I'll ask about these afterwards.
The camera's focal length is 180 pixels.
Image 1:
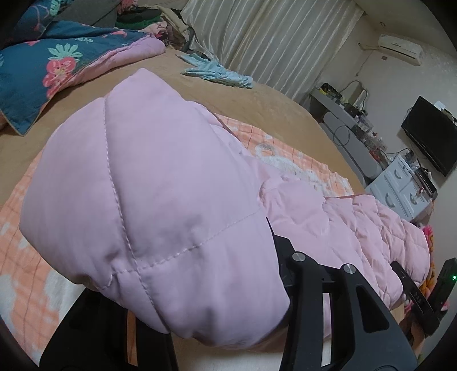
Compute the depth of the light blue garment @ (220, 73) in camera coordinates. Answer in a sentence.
The z-distance from the camera to the light blue garment @ (220, 73) is 88.6 centimetres.
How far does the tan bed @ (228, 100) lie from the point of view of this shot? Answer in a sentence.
The range from the camera to the tan bed @ (228, 100) is 71.1 centimetres.
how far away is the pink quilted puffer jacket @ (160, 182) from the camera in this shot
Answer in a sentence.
Looking through the camera, the pink quilted puffer jacket @ (160, 182) is about 5.4 centimetres away.
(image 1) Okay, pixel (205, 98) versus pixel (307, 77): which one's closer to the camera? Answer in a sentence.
Of pixel (205, 98) and pixel (307, 77), the camera is closer to pixel (205, 98).
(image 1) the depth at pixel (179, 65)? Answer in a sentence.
The picture puts pixel (179, 65) at a depth of 88.2 centimetres.
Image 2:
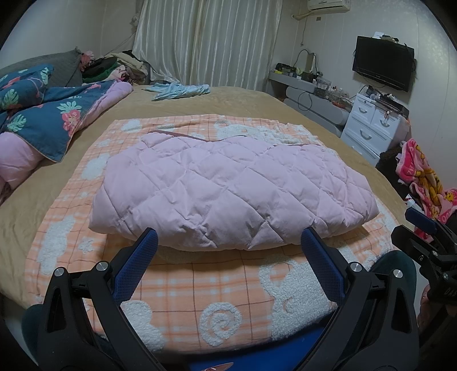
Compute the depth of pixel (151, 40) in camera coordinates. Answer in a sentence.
The z-distance from the camera to pixel (151, 40) is 183.0 centimetres.
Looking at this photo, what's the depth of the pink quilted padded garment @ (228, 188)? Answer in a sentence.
The pink quilted padded garment @ (228, 188) lies at roughly 26.7 centimetres from the camera.
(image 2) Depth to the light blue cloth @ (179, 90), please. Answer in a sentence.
The range from the camera to the light blue cloth @ (179, 90) is 112.9 centimetres.
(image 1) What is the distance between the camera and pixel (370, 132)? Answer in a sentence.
The picture puts pixel (370, 132) at a depth of 156.0 centimetres.
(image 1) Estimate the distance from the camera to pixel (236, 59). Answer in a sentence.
Pixel (236, 59) is at a depth of 207.4 centimetres.
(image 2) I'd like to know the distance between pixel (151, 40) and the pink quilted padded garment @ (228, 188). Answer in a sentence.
The straight-line distance between pixel (151, 40) and the pink quilted padded garment @ (228, 188) is 290.1 centimetres.
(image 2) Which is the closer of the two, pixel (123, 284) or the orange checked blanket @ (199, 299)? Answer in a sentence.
Out of pixel (123, 284) and the orange checked blanket @ (199, 299), closest to the camera is pixel (123, 284).
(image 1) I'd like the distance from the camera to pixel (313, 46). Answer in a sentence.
Pixel (313, 46) has a depth from the camera of 179.6 centimetres.
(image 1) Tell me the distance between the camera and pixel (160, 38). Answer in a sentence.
The z-distance from the camera to pixel (160, 38) is 126.1 centimetres.
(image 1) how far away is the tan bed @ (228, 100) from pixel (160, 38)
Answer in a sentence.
Measured in 3D, the distance from pixel (160, 38) to the tan bed @ (228, 100) is 142.3 centimetres.
